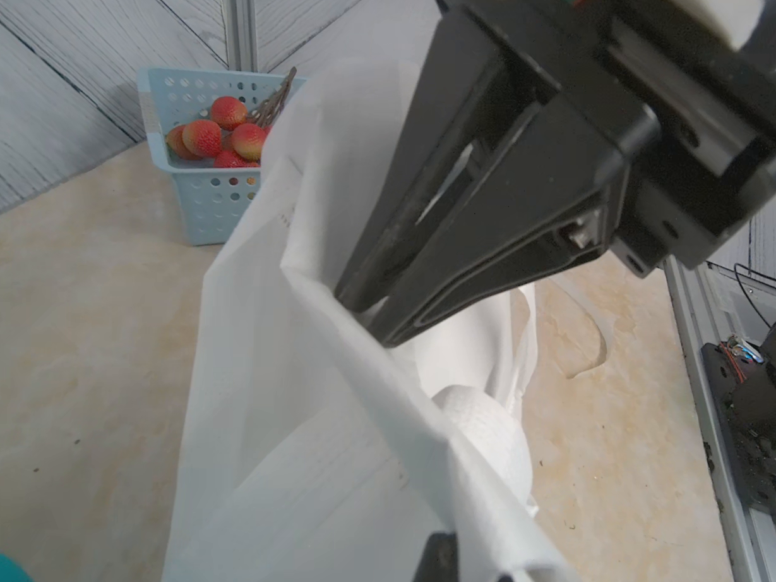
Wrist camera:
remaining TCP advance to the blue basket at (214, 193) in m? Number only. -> 0.320
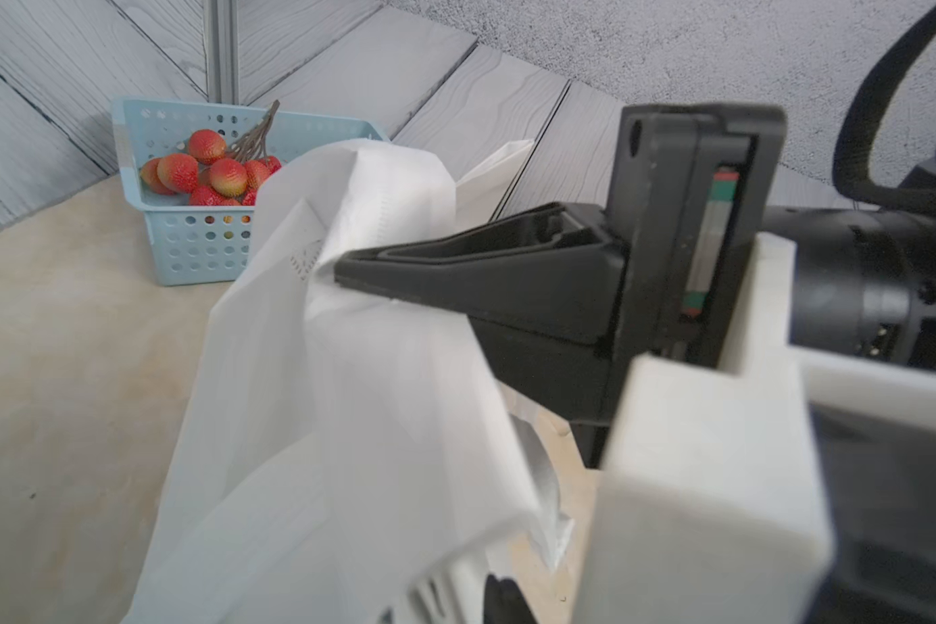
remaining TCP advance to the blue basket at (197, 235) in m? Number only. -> 0.324
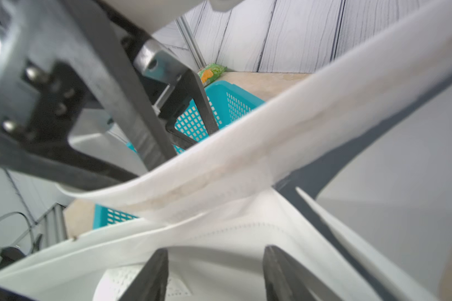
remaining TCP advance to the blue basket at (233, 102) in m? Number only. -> 0.293
